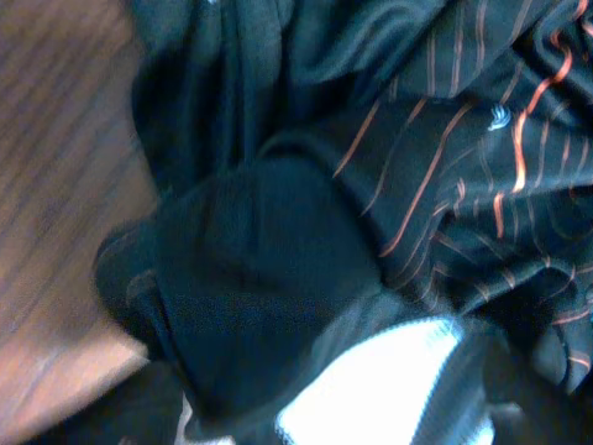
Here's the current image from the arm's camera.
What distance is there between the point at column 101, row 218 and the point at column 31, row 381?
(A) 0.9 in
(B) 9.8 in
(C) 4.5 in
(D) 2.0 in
(D)
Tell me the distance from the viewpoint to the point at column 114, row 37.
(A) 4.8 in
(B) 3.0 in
(A)
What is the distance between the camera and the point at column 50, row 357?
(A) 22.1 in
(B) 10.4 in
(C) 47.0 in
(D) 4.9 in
(D)
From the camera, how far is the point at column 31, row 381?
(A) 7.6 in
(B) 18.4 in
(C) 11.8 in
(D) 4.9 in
(D)
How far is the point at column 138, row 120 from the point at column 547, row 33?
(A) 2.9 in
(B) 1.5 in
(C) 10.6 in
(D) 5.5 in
(D)
